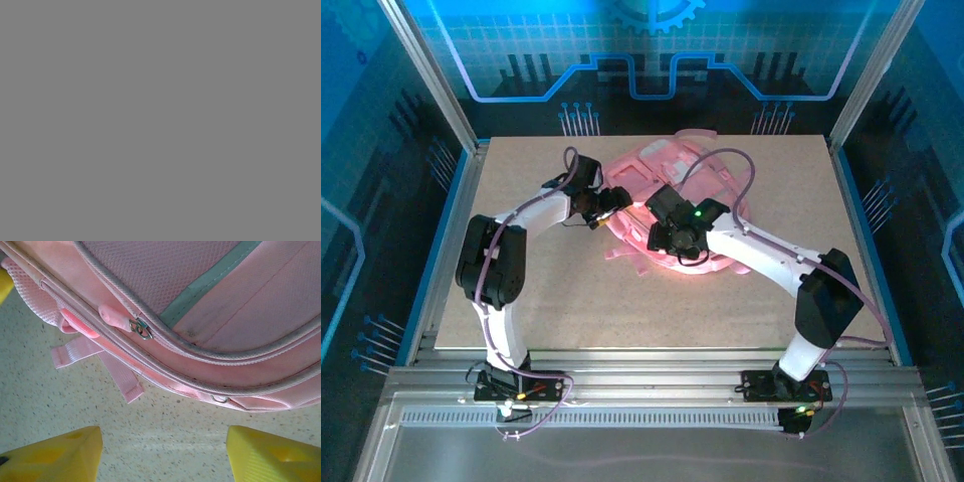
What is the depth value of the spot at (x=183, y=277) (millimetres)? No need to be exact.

about 95 millimeters

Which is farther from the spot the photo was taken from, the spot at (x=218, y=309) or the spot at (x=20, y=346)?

the spot at (x=20, y=346)

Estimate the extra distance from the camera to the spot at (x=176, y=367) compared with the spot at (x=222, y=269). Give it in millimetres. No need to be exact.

about 22 millimeters

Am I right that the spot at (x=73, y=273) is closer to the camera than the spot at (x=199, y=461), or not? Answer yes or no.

yes

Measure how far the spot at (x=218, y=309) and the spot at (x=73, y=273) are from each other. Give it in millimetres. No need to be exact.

about 95 millimeters

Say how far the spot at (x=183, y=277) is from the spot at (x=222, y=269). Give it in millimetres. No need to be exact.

about 18 millimeters

